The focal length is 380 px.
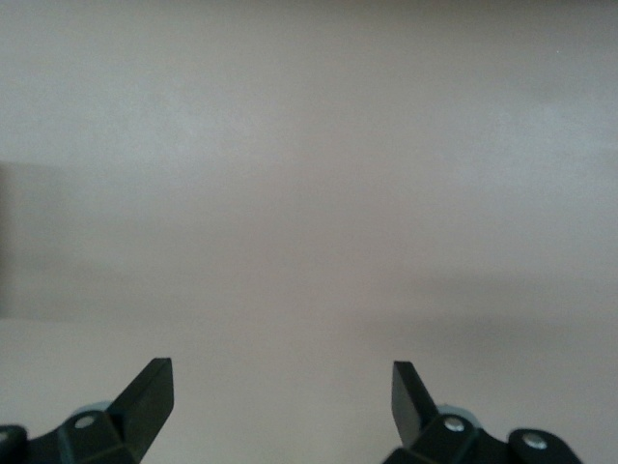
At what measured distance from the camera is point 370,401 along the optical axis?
0.60 metres

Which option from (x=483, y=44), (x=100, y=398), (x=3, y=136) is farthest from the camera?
(x=100, y=398)

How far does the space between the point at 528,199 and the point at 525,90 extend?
0.16m

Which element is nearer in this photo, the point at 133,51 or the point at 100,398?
the point at 133,51

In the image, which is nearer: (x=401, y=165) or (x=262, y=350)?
(x=401, y=165)

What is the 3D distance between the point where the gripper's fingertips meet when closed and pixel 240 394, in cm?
50.2

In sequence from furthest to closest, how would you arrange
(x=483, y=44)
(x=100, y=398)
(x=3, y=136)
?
(x=100, y=398) → (x=3, y=136) → (x=483, y=44)

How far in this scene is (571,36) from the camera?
1.737 feet

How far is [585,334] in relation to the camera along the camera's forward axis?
0.58 m

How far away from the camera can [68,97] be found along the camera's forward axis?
56.4cm

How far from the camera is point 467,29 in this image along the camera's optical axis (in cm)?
53.3

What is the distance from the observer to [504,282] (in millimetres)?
574

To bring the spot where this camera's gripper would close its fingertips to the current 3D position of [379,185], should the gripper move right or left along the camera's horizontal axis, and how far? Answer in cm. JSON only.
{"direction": "right", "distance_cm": 11.2}

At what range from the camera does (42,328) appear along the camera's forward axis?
1.995 ft

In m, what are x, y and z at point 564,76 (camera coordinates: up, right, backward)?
(0.227, 0.366, -0.536)

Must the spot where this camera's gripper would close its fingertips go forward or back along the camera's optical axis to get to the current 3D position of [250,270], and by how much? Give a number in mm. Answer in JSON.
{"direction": "forward", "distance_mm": 422}

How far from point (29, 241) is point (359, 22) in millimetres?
612

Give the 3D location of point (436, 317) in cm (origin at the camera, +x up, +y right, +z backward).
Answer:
(-13.2, 19.7, -58.4)

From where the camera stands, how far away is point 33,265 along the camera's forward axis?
59.6 centimetres

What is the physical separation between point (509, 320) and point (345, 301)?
25.9 centimetres

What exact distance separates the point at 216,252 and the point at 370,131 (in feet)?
0.98

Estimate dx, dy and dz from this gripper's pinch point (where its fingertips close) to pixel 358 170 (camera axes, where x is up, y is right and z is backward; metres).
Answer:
(0.154, 0.082, -0.398)

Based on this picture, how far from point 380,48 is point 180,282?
18.40 inches

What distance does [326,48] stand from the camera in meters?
0.54

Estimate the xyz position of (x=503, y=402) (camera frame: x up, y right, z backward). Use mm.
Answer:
(-272, 310, -597)

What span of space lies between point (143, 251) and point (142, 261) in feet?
0.05
